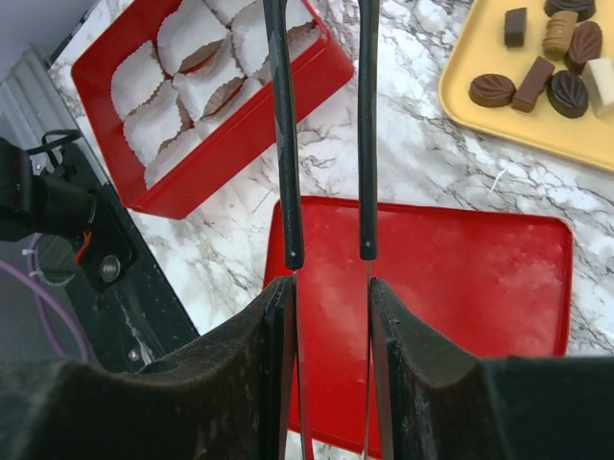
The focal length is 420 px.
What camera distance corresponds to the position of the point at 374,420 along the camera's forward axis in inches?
12.90

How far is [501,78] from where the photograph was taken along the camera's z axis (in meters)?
0.306

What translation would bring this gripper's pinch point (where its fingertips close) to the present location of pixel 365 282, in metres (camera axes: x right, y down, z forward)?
(0.040, 0.024, 0.200)

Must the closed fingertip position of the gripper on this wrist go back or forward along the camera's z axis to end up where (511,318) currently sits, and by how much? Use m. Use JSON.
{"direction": "forward", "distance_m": 0.143}

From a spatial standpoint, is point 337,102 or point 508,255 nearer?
point 508,255

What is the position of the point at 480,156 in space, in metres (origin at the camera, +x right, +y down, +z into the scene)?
(0.139, -0.059, 0.321)

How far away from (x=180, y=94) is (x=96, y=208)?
6.65 inches

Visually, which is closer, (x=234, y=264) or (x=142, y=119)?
(x=234, y=264)

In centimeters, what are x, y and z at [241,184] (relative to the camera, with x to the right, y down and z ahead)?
(-6.4, -4.6, 42.7)

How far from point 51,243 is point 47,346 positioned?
0.125m

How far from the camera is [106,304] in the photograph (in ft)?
1.601

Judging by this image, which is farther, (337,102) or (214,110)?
(214,110)

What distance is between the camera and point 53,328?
52.4 centimetres

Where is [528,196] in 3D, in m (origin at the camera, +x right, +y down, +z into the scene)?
(0.168, -0.025, 0.300)

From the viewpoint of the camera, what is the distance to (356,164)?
37.1 centimetres

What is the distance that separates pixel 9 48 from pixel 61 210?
317mm

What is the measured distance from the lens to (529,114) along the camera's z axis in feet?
1.001

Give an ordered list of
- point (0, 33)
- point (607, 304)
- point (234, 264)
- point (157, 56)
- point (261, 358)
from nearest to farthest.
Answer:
point (261, 358), point (607, 304), point (234, 264), point (157, 56), point (0, 33)

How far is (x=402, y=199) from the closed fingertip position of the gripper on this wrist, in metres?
0.215

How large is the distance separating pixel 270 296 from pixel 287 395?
0.094ft

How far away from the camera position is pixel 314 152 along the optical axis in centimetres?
39.3

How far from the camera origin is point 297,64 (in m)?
0.343

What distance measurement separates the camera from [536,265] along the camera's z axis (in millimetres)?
289

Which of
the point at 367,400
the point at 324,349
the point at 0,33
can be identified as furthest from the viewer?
the point at 0,33

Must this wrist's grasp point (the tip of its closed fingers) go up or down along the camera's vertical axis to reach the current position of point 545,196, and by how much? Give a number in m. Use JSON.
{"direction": "up", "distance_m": 0.044}

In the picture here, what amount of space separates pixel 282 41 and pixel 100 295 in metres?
0.439

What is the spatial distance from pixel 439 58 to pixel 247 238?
24.0 centimetres
